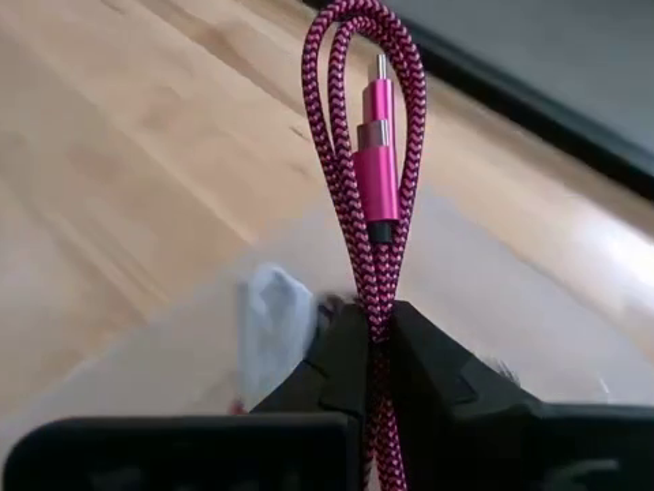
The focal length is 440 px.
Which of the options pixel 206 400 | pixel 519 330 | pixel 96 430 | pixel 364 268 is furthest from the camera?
pixel 519 330

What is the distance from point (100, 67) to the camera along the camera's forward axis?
303 mm

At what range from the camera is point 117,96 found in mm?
288

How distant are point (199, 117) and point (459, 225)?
175 mm

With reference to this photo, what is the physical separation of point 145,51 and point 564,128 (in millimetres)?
292

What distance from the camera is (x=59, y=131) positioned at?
10.54 inches

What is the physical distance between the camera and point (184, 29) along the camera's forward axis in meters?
0.332

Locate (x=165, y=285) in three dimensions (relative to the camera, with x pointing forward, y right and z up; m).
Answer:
(0.216, -0.079, -0.020)

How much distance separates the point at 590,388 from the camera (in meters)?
0.199

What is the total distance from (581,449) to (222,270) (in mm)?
202

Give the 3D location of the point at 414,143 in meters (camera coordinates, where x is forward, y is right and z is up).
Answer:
(0.104, 0.021, 0.024)

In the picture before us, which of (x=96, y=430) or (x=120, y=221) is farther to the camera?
(x=120, y=221)

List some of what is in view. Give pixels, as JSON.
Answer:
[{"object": "dark red braided USB-C cable", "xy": [371, 177]}]

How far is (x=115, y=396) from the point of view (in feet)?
0.613

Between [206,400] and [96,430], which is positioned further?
[206,400]

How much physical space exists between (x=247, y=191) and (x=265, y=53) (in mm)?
130

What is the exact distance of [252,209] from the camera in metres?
0.245

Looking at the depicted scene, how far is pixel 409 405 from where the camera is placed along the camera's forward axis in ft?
0.241
